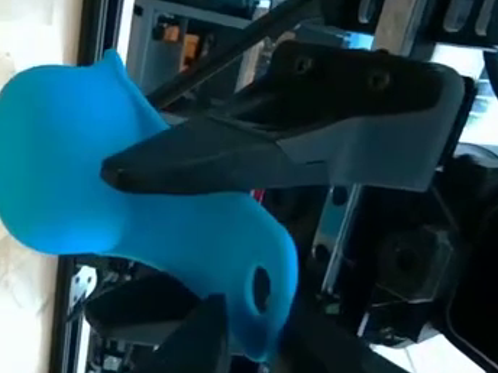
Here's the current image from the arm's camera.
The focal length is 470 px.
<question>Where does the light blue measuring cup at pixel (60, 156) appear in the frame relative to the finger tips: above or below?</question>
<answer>above</answer>
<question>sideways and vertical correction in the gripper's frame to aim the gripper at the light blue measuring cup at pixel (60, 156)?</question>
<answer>left: 4.5 centimetres, up: 3.2 centimetres</answer>
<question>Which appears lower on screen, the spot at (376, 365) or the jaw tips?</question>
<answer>the spot at (376, 365)</answer>
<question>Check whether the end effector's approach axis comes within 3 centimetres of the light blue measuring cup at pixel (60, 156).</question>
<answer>no</answer>
